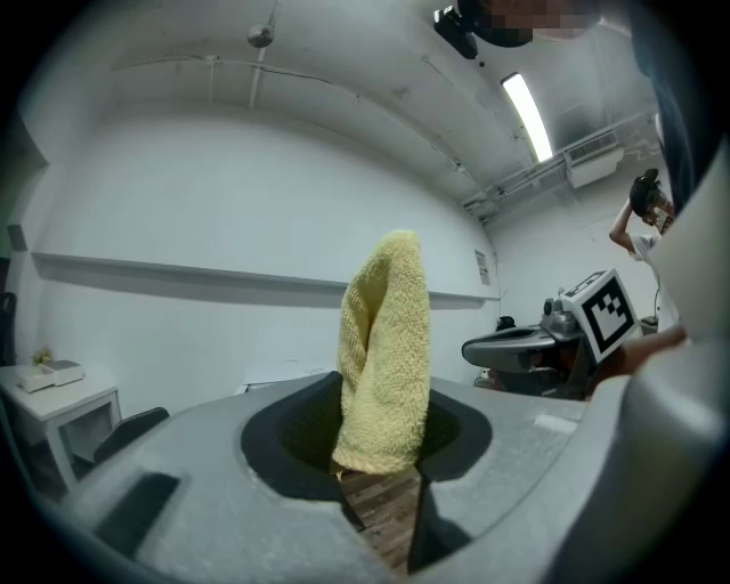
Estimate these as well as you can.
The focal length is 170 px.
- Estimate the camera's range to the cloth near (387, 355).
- 81 mm
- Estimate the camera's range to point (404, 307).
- 81 mm
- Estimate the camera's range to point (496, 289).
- 2644 mm
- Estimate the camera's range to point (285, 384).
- 82 mm
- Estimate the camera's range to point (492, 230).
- 2946 mm
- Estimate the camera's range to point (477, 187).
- 2162 mm
